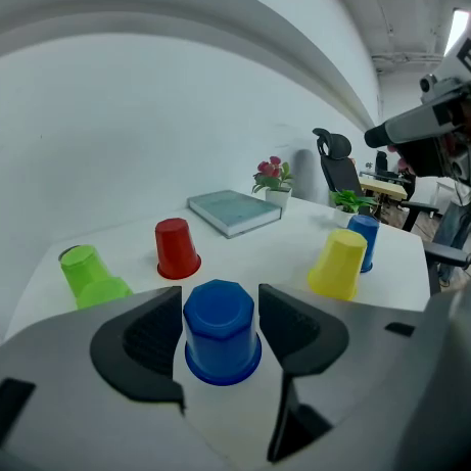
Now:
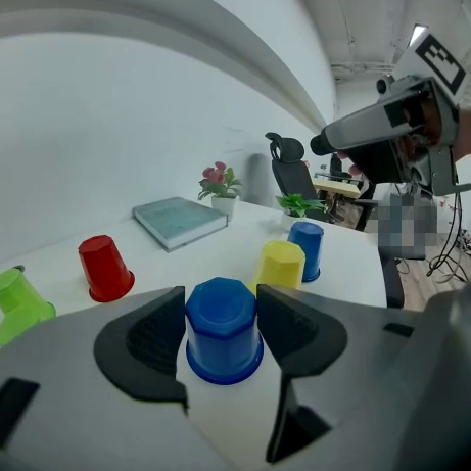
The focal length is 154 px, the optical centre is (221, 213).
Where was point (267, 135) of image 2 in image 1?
[314, 131]
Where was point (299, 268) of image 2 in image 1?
[361, 255]
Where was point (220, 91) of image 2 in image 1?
[267, 87]
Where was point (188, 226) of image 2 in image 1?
[246, 216]
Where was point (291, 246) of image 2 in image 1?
[353, 234]
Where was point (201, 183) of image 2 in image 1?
[255, 176]
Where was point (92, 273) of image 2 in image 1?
[167, 251]
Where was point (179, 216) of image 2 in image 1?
[235, 206]
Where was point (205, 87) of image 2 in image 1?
[254, 84]
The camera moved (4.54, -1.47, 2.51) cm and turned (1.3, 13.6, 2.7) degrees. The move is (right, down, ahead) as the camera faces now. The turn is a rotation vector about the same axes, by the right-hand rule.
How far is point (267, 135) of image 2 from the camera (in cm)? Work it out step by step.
Match in image 1: (314, 131)
Lens distortion: too large to triangulate
Estimated depth ≈ 71.4 cm
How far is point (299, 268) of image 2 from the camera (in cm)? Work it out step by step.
Match in image 1: (361, 255)
Lens distortion: too large to triangulate
Estimated depth ≈ 14.5 cm
